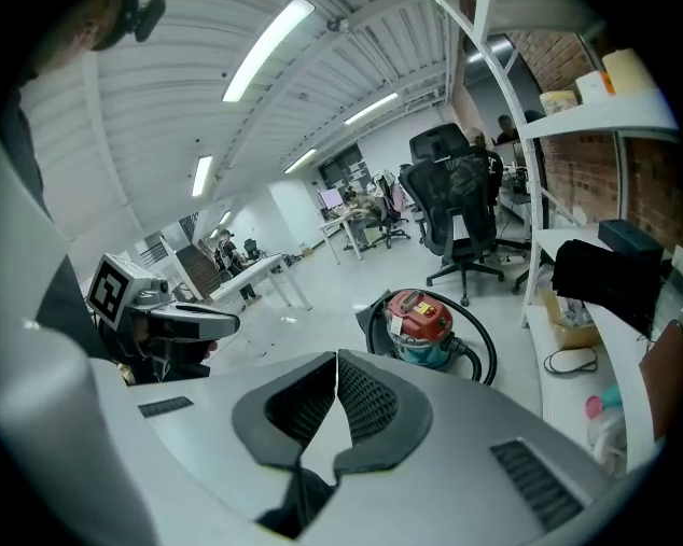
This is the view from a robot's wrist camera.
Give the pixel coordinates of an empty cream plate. There isn't an empty cream plate in this view.
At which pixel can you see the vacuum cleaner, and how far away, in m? (423, 324), 0.63 m
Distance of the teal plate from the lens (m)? I can't see the teal plate here.
